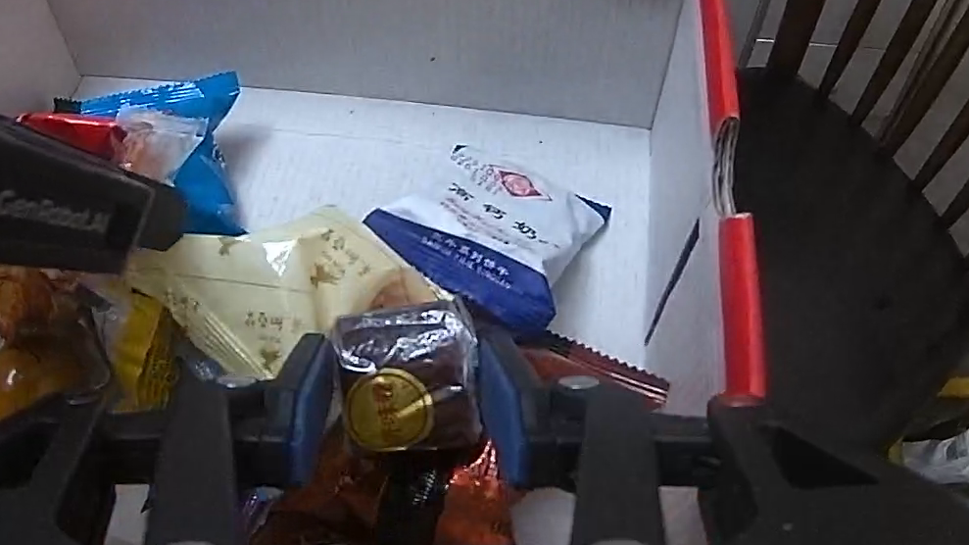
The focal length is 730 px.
**To pick up the gold round label, how wide is it across? I need it in centimetres. Tell me briefly.**
Maybe 1.7 centimeters.

**Work out how far the gold round label is from the camera's viewpoint. I need it in centimetres. Tell me briefly.**
Roughly 13.3 centimeters.

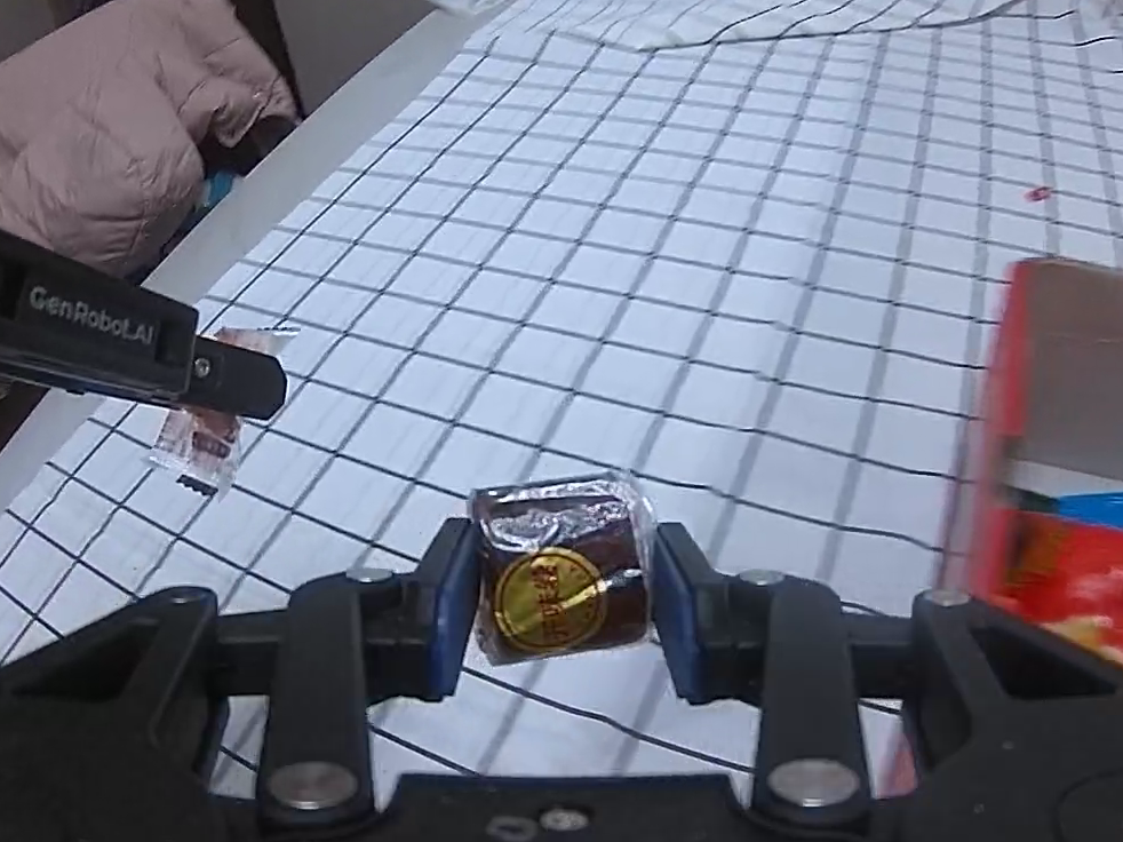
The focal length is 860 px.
**Work out how far the gold round label is from the camera's viewpoint. I need it in centimetres. Tell me briefly.**
Roughly 13.2 centimeters.

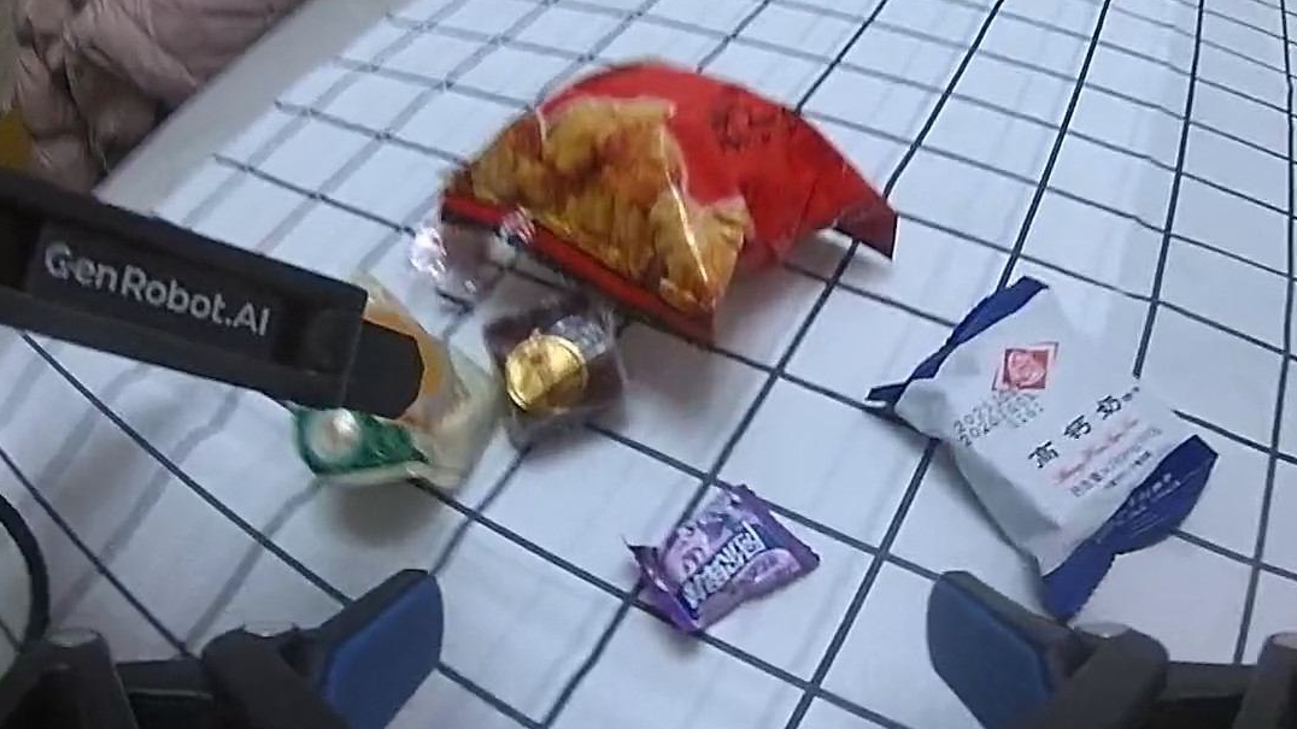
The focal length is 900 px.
**Work out how far the green packet is from the camera's viewpoint. I need it in centimetres. Tell me briefly.**
Roughly 22.0 centimeters.

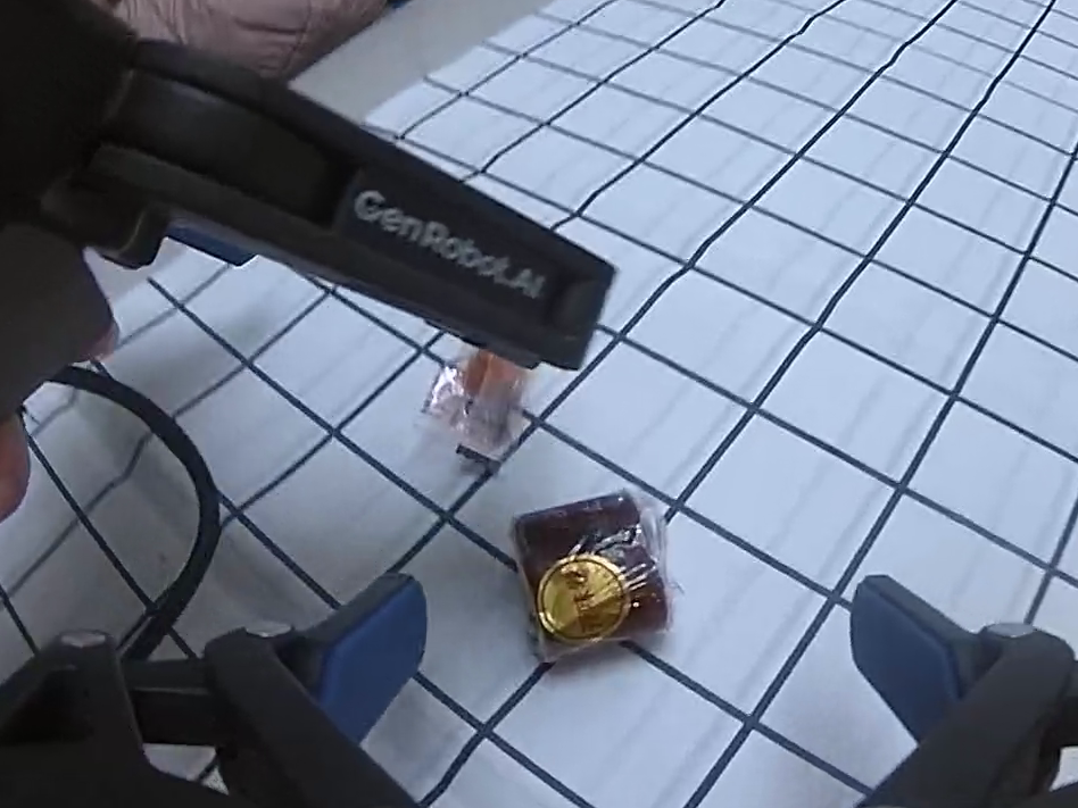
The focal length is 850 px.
**Work out how far the gold round label is from the camera's viewpoint. I need it in centimetres. Tell me briefly.**
Roughly 17.8 centimeters.

